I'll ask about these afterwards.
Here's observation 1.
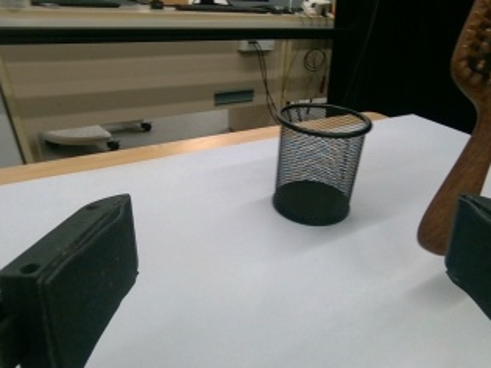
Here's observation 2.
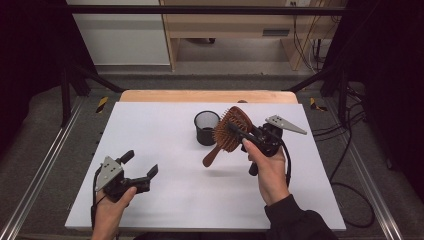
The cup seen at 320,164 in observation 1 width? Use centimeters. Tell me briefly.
Maybe 7.5 centimetres.
